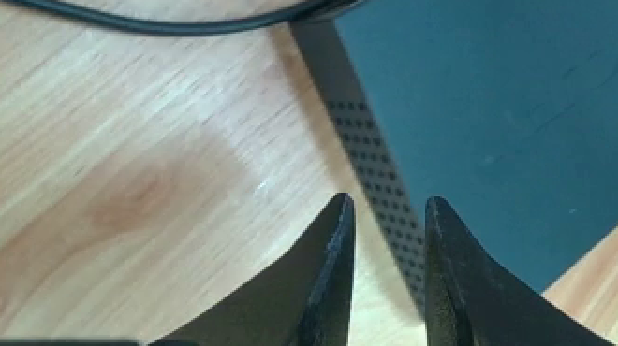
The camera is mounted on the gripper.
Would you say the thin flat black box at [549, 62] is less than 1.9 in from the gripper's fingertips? no
